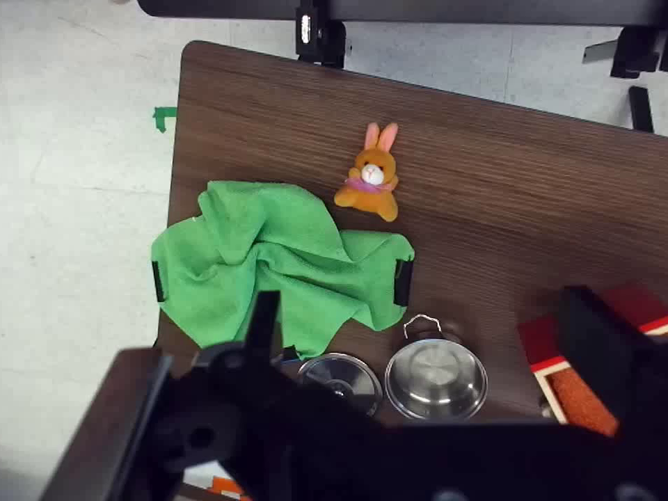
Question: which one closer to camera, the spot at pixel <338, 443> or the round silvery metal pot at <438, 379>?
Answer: spot at pixel <338, 443>

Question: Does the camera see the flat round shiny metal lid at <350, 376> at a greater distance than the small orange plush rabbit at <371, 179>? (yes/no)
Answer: Yes

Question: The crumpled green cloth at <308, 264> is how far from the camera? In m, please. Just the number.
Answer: 0.510

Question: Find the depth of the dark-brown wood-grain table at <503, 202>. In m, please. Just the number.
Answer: 0.466

